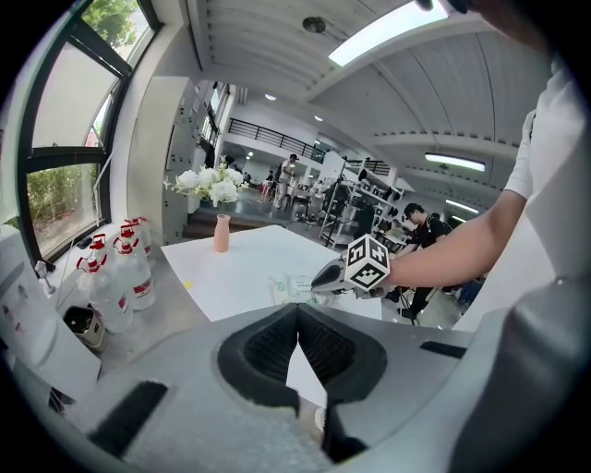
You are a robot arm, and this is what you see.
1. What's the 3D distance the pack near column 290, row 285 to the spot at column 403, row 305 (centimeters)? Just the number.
218
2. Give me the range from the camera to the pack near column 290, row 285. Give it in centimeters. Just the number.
38
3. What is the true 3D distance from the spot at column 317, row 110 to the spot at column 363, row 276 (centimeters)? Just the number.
337
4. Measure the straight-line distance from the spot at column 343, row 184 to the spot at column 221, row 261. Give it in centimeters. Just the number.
315
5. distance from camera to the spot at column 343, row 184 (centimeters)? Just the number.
299
